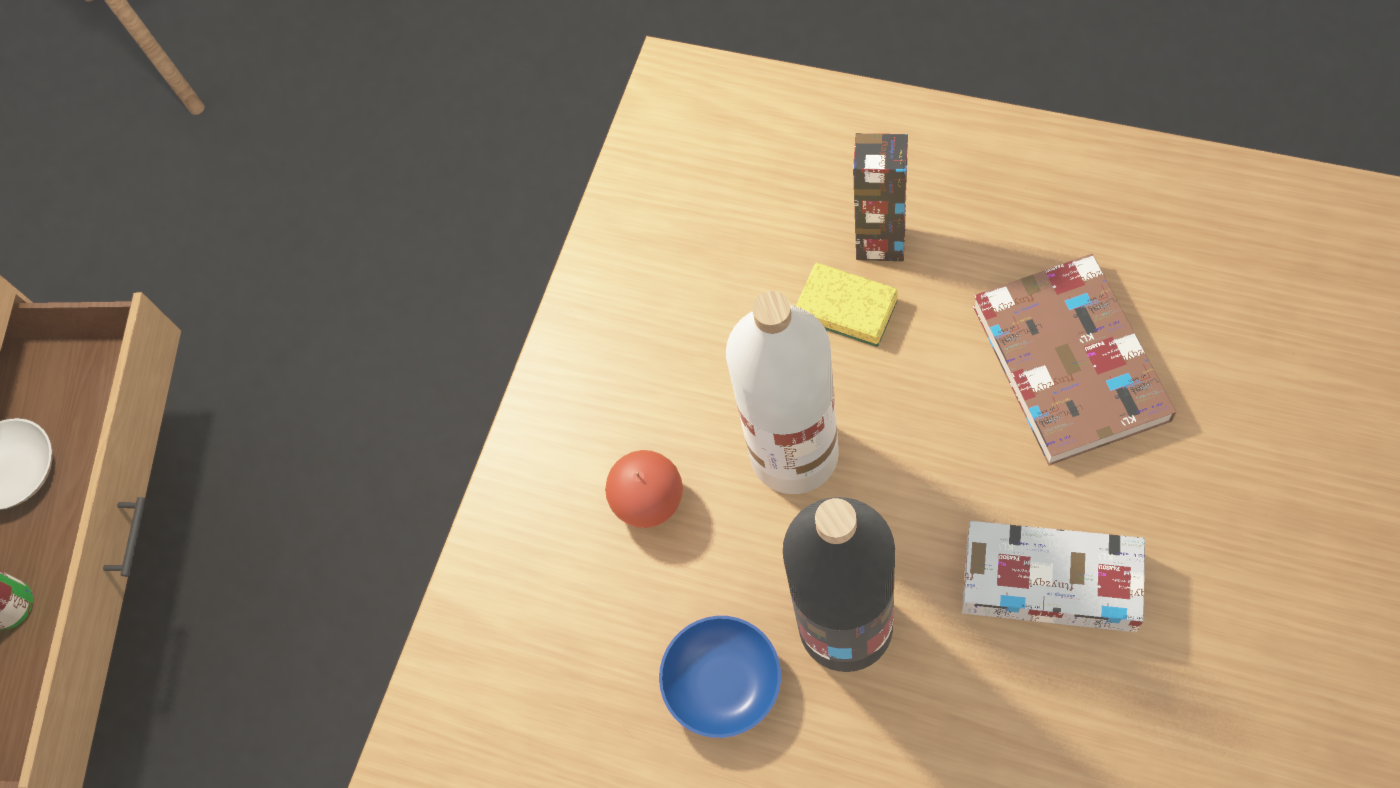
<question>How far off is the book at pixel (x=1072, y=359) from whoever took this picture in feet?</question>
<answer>4.5</answer>
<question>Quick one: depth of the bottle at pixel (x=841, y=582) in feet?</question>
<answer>3.5</answer>
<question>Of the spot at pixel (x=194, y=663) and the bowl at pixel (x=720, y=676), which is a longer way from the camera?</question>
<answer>spot at pixel (x=194, y=663)</answer>
